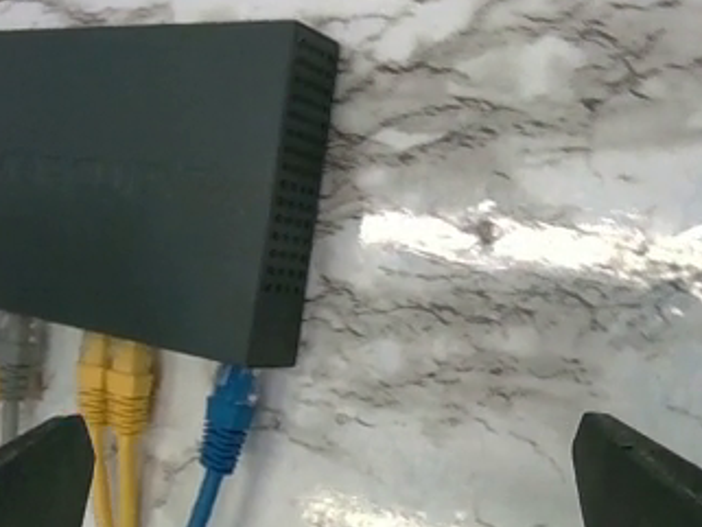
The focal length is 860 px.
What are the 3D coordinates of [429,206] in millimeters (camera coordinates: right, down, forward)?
(22, -16, 245)

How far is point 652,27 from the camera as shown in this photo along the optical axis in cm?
21.6

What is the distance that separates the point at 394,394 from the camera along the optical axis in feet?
0.805

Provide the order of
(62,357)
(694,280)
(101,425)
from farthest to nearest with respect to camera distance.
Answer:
(62,357)
(101,425)
(694,280)

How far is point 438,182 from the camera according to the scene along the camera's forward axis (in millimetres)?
244

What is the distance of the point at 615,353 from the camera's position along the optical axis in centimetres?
21.3

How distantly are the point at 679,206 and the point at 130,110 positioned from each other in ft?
0.549

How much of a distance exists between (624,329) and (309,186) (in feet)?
0.330

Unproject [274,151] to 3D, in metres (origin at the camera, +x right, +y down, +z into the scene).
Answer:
(-0.021, -0.031, 0.244)

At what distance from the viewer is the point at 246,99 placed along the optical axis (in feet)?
0.824

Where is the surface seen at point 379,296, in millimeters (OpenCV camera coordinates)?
(8, 10, 251)

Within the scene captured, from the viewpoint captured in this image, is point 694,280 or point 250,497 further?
point 250,497

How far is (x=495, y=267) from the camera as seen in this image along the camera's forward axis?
23.2cm

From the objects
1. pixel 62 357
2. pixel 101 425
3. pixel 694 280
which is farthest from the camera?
pixel 62 357

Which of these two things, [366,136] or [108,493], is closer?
[366,136]

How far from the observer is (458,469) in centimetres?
23.3

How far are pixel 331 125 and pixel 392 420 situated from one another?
0.091 m

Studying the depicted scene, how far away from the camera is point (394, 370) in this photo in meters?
0.246

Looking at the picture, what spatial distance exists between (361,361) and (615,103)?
0.327 feet

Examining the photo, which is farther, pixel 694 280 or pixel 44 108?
pixel 44 108

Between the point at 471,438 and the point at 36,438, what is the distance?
0.132 meters

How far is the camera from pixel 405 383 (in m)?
0.244

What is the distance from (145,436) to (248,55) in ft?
0.439
